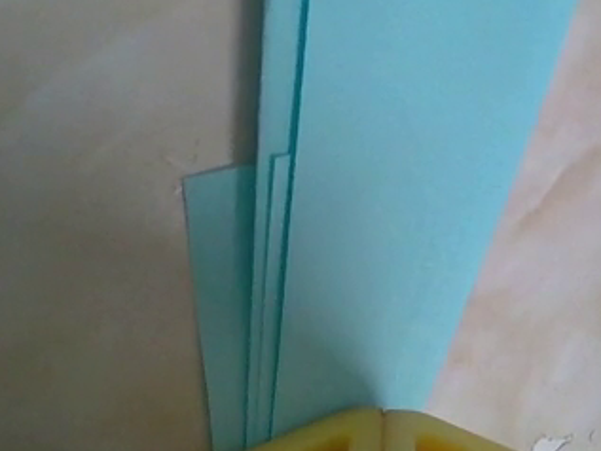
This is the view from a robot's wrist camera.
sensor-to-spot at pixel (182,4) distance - 0.065m
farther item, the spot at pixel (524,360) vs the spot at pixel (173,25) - the spot at pixel (524,360)
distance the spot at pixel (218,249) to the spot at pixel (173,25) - 0.022m
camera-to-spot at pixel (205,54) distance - 0.068m
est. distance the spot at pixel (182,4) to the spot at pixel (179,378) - 0.036m
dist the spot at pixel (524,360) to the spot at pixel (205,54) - 0.072m
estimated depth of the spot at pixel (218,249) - 0.075m
